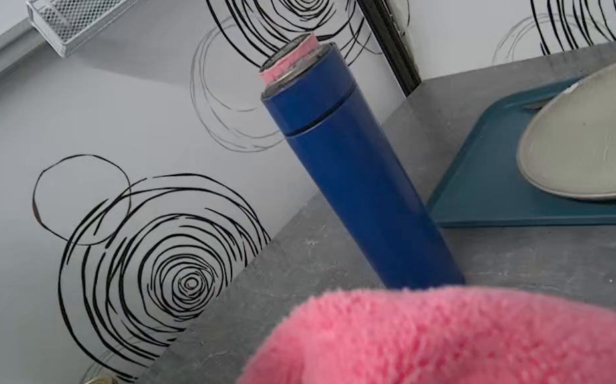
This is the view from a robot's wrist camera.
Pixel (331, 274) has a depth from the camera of 0.529 m.
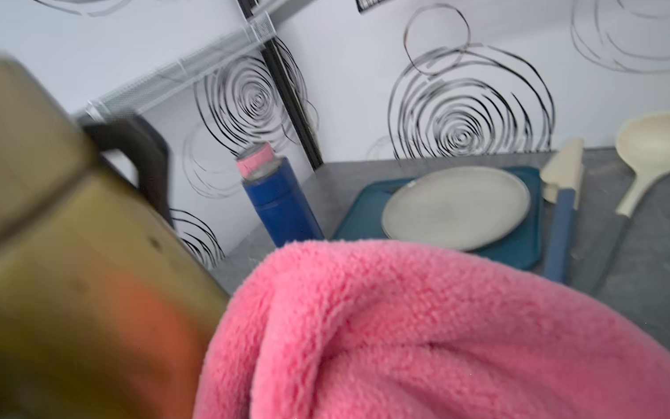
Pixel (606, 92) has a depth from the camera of 0.505 m.
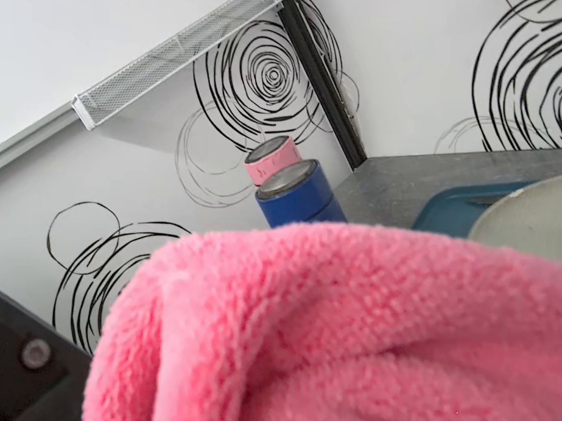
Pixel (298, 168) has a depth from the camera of 0.371 m.
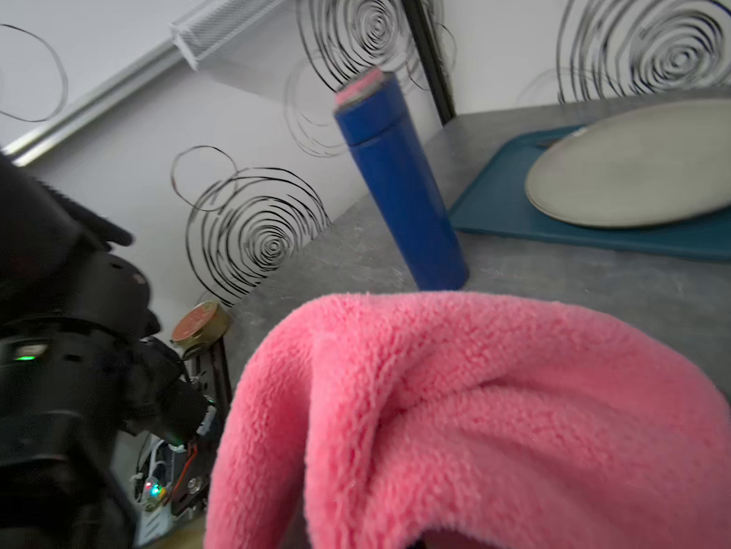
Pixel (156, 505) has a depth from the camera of 0.333 m.
